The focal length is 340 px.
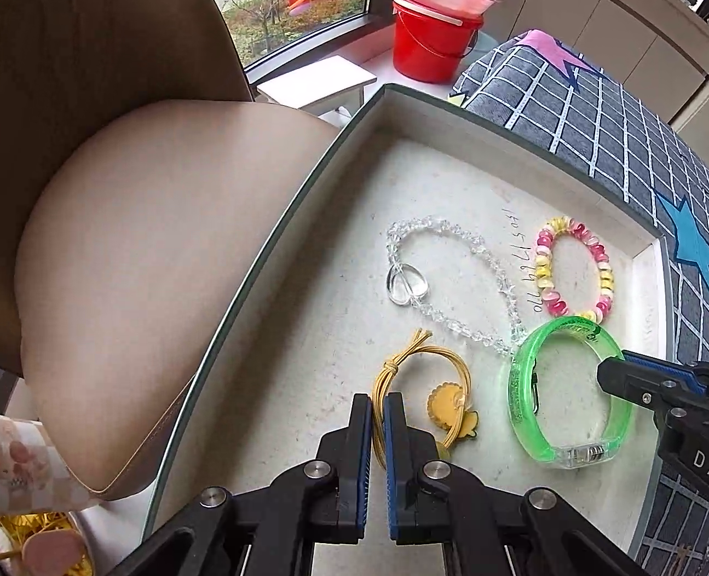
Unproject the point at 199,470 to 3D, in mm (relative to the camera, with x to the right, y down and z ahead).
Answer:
(-65, 73, 113)

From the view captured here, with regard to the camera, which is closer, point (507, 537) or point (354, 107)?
point (507, 537)

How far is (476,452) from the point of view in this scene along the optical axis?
127 millimetres

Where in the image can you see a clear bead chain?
(446, 281)

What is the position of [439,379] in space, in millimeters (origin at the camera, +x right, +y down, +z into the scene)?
(37, 40, 139)

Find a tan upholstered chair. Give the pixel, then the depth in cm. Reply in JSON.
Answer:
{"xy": [145, 248], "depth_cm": 29.4}

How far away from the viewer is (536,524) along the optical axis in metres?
0.051

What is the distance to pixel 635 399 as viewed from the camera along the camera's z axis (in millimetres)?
107

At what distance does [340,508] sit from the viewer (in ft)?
0.215

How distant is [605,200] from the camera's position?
0.165 meters

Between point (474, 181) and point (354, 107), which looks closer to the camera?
point (474, 181)

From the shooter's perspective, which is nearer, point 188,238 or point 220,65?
point 188,238

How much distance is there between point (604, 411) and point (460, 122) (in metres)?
0.183

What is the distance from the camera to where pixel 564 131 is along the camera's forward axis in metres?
0.234

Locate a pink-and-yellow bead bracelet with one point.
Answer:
[575,270]

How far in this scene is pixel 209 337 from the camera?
0.859 ft

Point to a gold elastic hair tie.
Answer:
[430,374]

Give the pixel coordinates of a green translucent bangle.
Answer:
[566, 391]

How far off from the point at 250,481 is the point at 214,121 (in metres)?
0.413

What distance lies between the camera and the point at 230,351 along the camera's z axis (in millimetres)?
117

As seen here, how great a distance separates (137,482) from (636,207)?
51.1 cm

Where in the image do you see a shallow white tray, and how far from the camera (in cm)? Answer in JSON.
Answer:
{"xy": [484, 128], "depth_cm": 17.1}

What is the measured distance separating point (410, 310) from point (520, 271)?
0.067m
